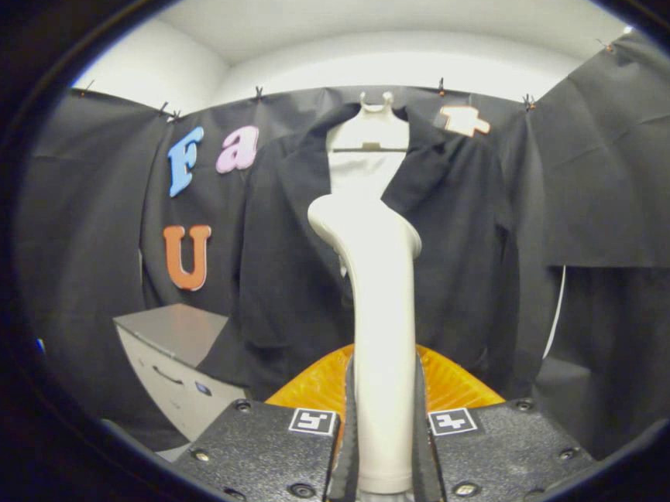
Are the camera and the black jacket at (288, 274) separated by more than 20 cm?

yes

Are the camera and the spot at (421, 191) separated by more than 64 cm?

no

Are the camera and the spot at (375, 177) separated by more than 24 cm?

yes

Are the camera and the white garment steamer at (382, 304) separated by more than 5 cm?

yes

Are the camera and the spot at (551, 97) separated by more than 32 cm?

yes

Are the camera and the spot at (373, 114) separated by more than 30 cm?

yes

